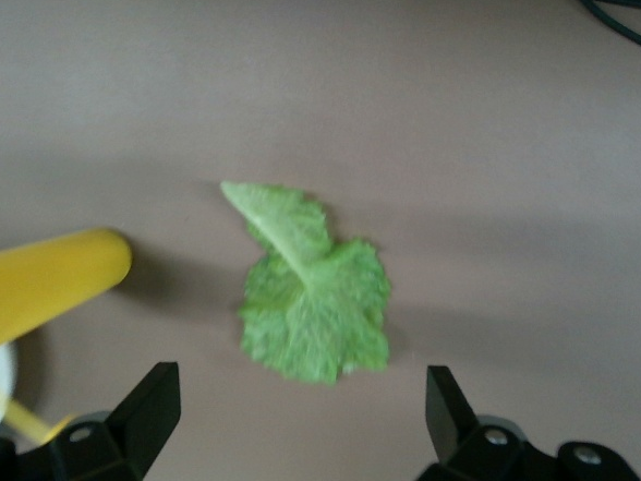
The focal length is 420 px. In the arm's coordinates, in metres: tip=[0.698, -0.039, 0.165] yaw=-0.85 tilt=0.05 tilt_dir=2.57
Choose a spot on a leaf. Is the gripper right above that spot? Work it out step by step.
Leaf: pixel (315, 292)
Going straight down, the gripper lands at: (325, 280)
Gap right in the picture ≈ -0.008 m
Gap up in the picture ≈ -0.009 m
Picture right, in the arm's axes = (cos(yaw), sin(yaw)) = (cos(-0.85), sin(-0.85)) = (0.660, -0.751)
Picture up, in the arm's axes = (-sin(yaw), cos(yaw)) = (0.751, 0.660)
Move = gap right × picture right + gap up × picture up = -0.008 × (0.660, -0.751) + (-0.009) × (0.751, 0.660) = (-0.012, 0.000) m
Target = tip + move = (0.698, -0.039) + (-0.012, 0.000) = (0.686, -0.039) m
Length of the move = √((-0.012)² + 0.000²) = 0.012 m
Lined up (within 0.02 m)? 0.012 < 0.02, so yes
